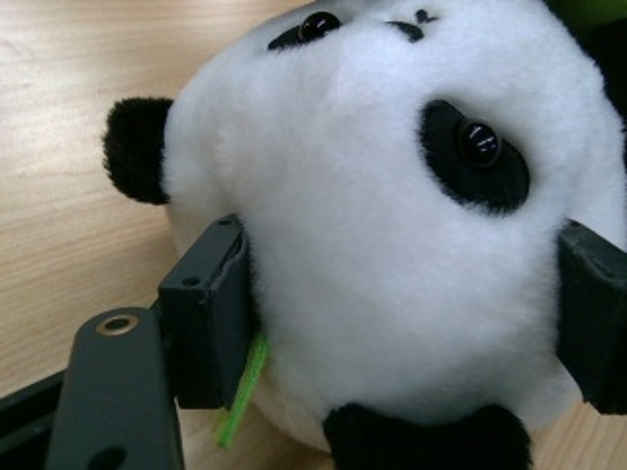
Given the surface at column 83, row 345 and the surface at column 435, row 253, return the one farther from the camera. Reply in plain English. The surface at column 435, row 253 lies farther out.
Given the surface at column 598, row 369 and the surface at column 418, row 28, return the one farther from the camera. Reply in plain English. The surface at column 418, row 28 lies farther out.
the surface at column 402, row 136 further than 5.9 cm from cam yes
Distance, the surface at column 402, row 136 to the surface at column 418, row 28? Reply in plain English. 3.0 cm
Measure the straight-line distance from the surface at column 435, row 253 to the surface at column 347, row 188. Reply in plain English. Straight line: 2.4 cm.
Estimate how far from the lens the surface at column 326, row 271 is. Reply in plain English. Depth: 8.3 cm.
